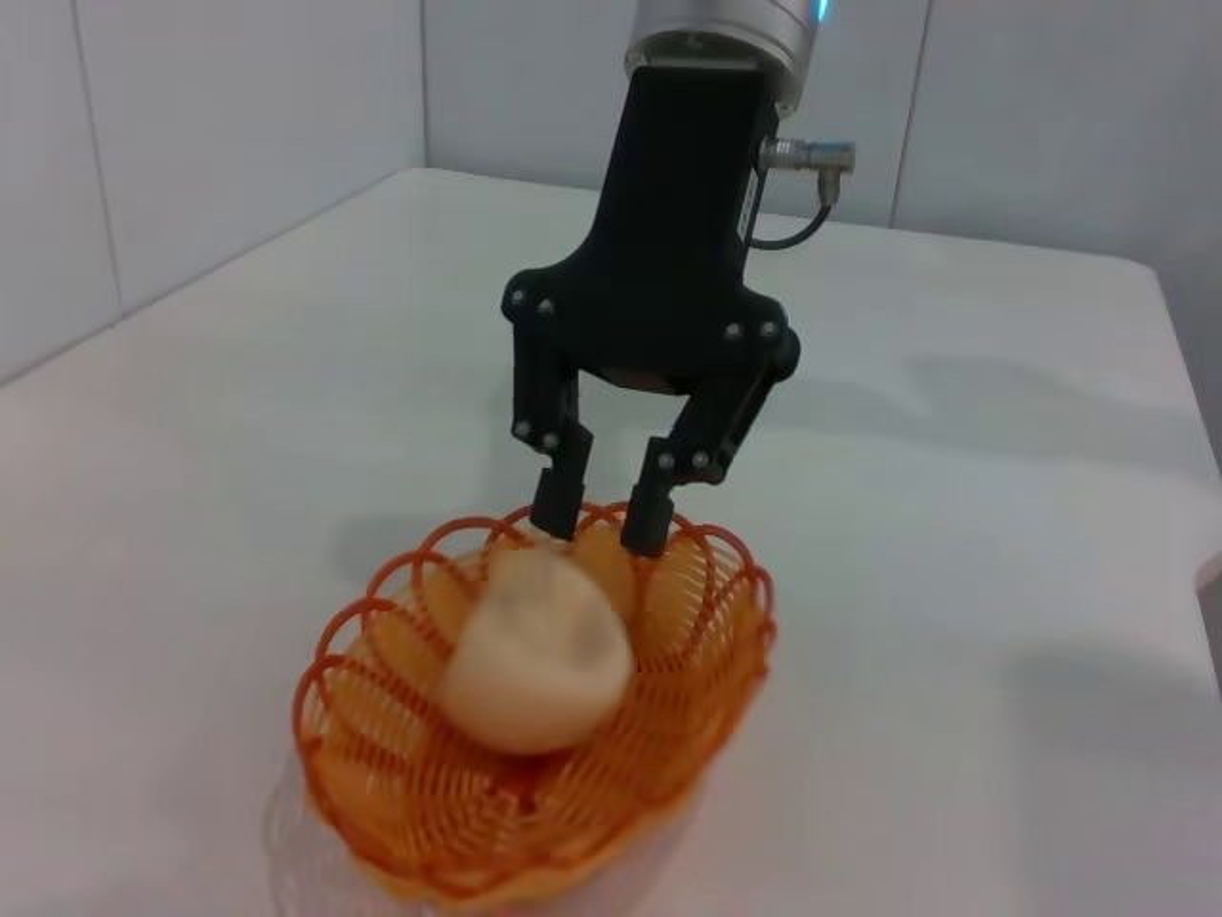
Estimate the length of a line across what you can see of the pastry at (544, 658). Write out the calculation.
Real size: about 6.1 cm
Edges: (505, 752), (581, 570)
Size in pixels = sqrt((581 - 505)^2 + (752 - 570)^2) = 197 px
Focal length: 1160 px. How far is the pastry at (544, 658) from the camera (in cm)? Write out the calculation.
Depth = focal length * real size / size in pixels = 1160 * 6.1 / 197 = 35.9 cm
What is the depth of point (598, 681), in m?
0.35
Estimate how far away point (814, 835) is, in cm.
35.6
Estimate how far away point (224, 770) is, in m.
0.37
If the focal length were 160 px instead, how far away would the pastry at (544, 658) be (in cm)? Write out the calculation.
Depth = focal length * real size / size in pixels = 160 * 6.1 / 197 = 5.0 cm
